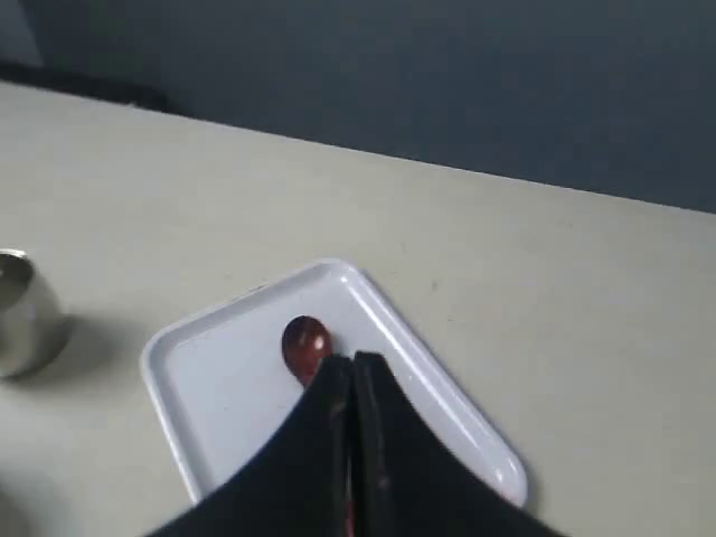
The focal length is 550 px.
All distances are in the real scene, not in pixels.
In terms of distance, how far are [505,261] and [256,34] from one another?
60.7cm

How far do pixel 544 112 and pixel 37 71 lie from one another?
114.1 centimetres

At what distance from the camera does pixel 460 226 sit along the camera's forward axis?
0.559m

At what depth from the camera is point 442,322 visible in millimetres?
473

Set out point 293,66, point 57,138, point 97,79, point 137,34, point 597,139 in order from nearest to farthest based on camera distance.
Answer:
point 57,138, point 597,139, point 293,66, point 137,34, point 97,79

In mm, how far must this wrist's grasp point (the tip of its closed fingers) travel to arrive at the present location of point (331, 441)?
39

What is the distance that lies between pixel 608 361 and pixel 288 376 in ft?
0.842

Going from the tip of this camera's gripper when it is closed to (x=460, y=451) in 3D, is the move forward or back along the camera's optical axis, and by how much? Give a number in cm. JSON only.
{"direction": "forward", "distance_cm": 27.1}

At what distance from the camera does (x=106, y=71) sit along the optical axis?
117.0 cm

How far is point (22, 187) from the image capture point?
1.977 ft

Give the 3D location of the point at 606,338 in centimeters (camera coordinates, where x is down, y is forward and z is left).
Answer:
(7.8, 46.4, -20.9)

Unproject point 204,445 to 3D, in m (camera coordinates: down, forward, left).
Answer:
(0.142, 0.393, 0.108)

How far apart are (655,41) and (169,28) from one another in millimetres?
791

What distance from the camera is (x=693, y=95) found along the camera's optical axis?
0.691m

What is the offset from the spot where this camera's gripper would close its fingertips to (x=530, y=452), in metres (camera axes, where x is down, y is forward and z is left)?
(0.115, 0.273, -0.124)

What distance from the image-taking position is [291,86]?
3.099 ft

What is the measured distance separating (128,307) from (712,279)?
20.73 inches

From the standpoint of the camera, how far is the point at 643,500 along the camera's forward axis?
370 millimetres

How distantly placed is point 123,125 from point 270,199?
24.1 centimetres

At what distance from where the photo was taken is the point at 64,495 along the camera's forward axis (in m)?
0.371

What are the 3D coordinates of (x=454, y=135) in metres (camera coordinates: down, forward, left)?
(-0.169, 0.852, -0.152)

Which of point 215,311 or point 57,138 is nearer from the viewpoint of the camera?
point 215,311

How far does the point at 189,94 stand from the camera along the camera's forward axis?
1.098 meters

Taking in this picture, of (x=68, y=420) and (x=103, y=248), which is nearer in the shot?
(x=68, y=420)

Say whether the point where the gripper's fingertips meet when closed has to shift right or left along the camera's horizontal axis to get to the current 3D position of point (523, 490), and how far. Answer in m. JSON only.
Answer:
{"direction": "right", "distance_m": 0.110}

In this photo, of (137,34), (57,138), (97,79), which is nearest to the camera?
(57,138)

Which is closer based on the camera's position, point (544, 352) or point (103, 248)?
point (544, 352)
